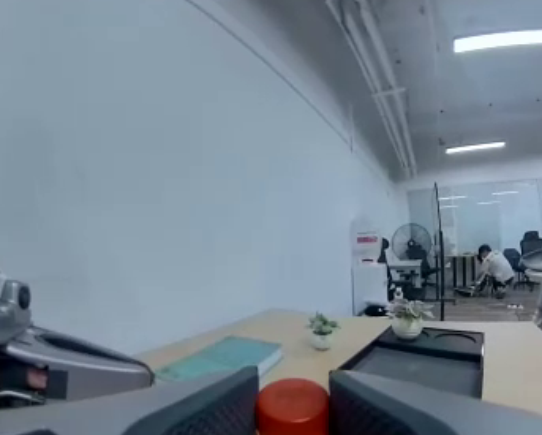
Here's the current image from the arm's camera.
Q1. distance from camera to point 503,230?
Options: 5.4 m | 3.5 m | 1.5 m | 2.3 m
A1. 3.5 m

Q2. Out of the red cap @ 294,415 and point 343,200, which is closer in?
Options: point 343,200 | the red cap @ 294,415
A2. the red cap @ 294,415

Q3. Measure how far the red cap @ 294,415 and point 133,290 are from each other.
Options: 0.7 m | 1.4 m
A3. 0.7 m

Q4. Which object has the greater depth, point 403,177 or point 259,253?
Options: point 403,177 | point 259,253
A4. point 403,177

Q5. For this image, determine the depth of point 274,105.
Options: 0.7 m | 1.4 m
A5. 1.4 m

